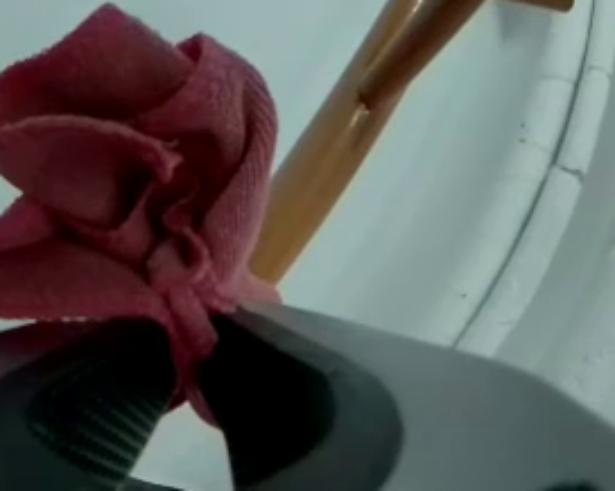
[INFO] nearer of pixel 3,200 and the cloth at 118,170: The cloth at 118,170
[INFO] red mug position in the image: Not visible
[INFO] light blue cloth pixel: Light blue cloth not visible
